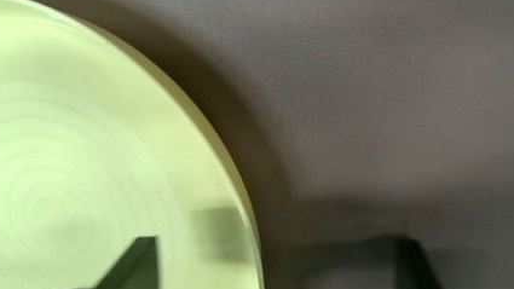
Question: Please report the left/right offset of the yellow plate at <65, 150> from the gripper. (in millimeters) A rough figure will do.
Answer: Left by 77mm.

Question: Measured only along the gripper's pointing direction, how far away from the fingertips is the yellow plate at <65, 150>? (in millimeters) A rough figure will do.
Answer: About 7mm.

